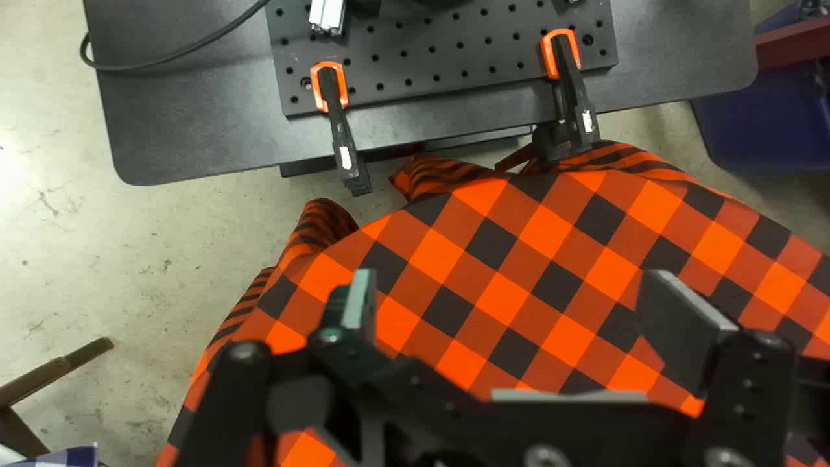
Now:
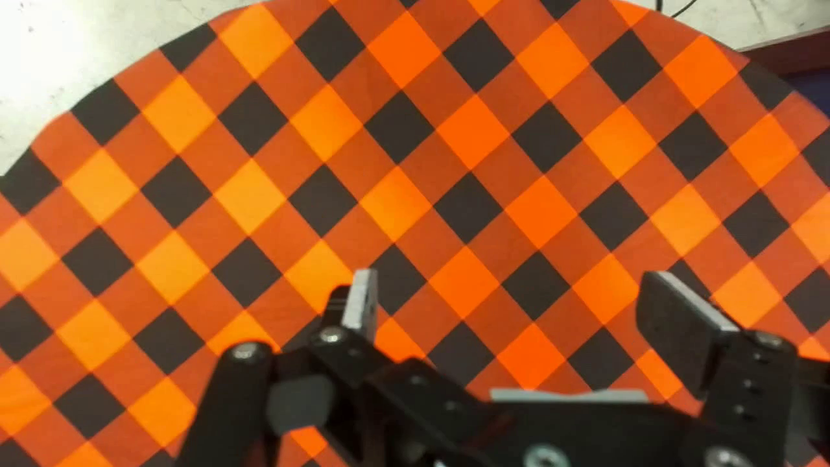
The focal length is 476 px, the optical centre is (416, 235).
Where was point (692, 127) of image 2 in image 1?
[661, 247]
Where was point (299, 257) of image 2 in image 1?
hidden
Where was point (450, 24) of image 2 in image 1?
[464, 228]
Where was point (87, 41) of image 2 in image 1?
[101, 205]
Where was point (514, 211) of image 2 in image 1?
[549, 346]
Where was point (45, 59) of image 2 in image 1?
[68, 232]
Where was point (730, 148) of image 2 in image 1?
[693, 254]
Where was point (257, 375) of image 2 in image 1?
on the gripper
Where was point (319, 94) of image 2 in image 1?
[384, 305]
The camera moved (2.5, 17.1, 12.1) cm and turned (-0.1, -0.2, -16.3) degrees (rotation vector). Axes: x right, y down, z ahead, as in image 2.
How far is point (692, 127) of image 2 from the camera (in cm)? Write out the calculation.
In image 1: (661, 247)
Lens distortion: small
Without the rotation = (661, 247) rotated by (0.1, 0.2, 16.3) degrees = (650, 315)
Shift in y = 315 - 127 = 188 px
Pixels from centre = 315 - 235 = 80 px
Depth = (focal length · move down - pixels from centre · move ahead) / shift = (476 · 17.1 - 80 · 12.1) / 188 = (8139.6 - 968) / 188 = 7171.6 / 188 = 38.1 cm
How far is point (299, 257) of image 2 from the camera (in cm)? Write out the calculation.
In image 1: hidden, so can't triangulate
Depth by eye ≈ 38.4 cm
